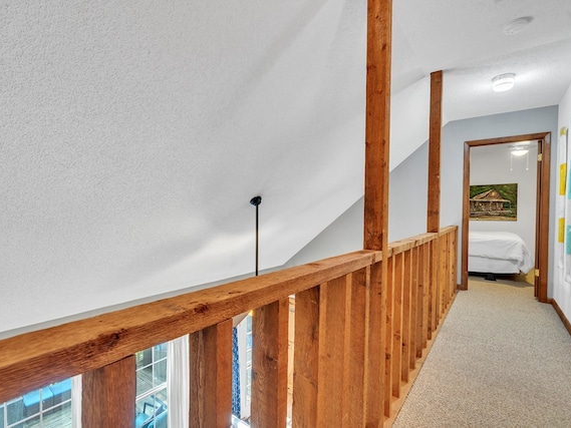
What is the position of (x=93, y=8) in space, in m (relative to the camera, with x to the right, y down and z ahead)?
(-0.64, -0.69, 1.01)

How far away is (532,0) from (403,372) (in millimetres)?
2301

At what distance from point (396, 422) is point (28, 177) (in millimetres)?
2128

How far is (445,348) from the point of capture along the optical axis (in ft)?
7.76

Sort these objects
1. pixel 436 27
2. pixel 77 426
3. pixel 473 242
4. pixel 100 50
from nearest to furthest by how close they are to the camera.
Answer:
pixel 100 50 < pixel 436 27 < pixel 77 426 < pixel 473 242

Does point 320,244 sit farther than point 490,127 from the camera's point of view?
Yes

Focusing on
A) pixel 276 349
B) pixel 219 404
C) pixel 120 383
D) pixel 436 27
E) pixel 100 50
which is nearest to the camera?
pixel 120 383

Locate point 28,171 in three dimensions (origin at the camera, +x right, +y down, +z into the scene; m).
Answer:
(-1.15, -0.19, 1.34)

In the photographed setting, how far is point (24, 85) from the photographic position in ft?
3.49

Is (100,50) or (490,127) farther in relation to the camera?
(490,127)

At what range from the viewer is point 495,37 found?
85.0 inches

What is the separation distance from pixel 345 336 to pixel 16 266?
2.04 metres

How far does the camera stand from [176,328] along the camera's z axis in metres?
0.50

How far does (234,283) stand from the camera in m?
0.68

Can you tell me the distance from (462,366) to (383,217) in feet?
5.03

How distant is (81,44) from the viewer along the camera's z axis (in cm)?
107

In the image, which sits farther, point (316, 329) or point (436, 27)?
point (436, 27)

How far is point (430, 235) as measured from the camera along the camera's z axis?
91.3 inches

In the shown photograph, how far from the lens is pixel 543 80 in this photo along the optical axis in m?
2.85

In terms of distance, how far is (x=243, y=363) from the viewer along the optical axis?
502 centimetres

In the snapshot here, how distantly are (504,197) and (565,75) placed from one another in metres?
4.56

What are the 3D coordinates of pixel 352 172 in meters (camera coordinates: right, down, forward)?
(0.78, -0.48, 3.56)

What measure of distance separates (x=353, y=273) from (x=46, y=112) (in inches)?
53.0
